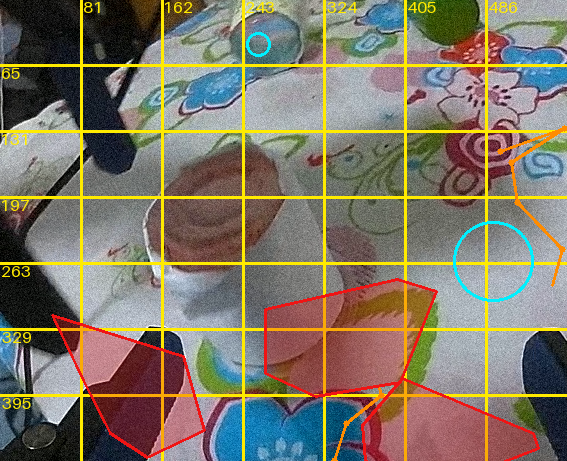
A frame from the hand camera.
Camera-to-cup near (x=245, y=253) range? I'd estimate 0.164m.
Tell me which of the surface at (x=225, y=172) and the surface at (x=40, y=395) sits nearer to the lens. The surface at (x=225, y=172) is closer to the camera.
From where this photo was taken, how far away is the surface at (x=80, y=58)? Its depth is about 0.160m.
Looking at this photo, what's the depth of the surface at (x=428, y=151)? About 0.271m from the camera.
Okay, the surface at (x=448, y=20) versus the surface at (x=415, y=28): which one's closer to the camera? The surface at (x=448, y=20) is closer to the camera.
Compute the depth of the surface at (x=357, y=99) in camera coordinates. Maybe 0.334m.
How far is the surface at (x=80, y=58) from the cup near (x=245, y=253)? It comes to 0.093m.
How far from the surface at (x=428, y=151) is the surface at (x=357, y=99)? Straight line: 0.085m.
